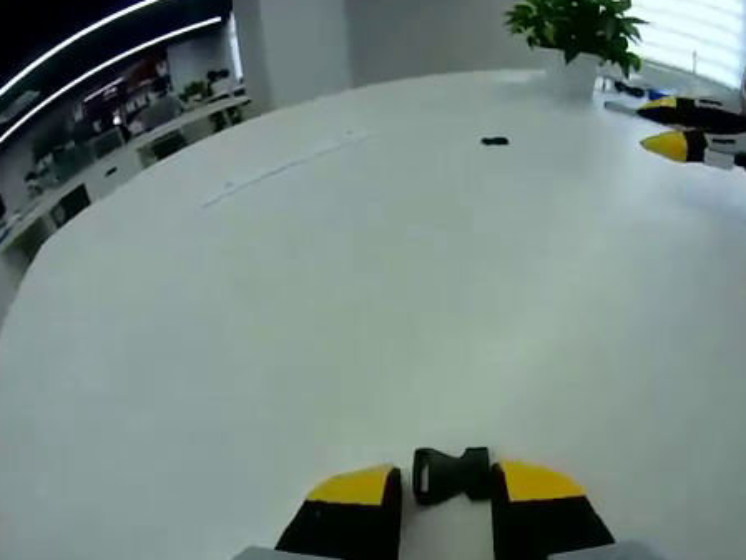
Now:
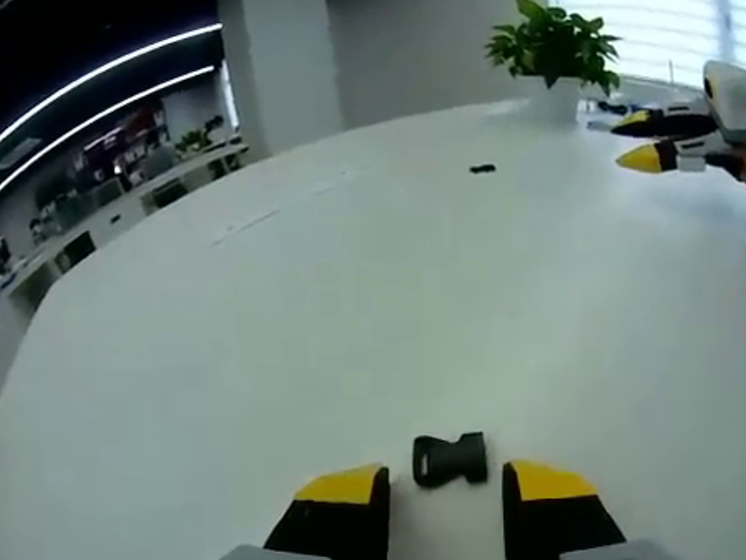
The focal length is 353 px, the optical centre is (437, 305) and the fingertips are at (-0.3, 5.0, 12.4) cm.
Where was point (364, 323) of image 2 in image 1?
[361, 308]
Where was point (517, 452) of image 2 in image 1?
[510, 454]
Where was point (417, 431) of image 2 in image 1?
[419, 440]
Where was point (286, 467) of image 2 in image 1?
[286, 461]
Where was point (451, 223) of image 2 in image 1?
[459, 200]
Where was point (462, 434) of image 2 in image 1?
[466, 448]
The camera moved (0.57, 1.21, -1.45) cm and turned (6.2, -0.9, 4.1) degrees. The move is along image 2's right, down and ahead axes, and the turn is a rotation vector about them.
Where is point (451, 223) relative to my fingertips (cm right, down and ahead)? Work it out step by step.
Same point in image 1: (459, 200)
Lens distortion: too large to triangulate
Depth by eye ≈ 30.8 cm
Right of the camera = (x - centre x) · depth / focal length = (451 - 437) · 30.8 / 353 = 1.2 cm
Down from the camera = (y - centre y) · depth / focal length = (223 - 305) · 30.8 / 353 = -7.2 cm
From the fingertips = (right, down, depth) - fingertips = (1.2, -7.2, 30.8) - (-0.3, 5.0, 12.4) = (1.5, -12.2, 18.4) cm
Between the fingers? no
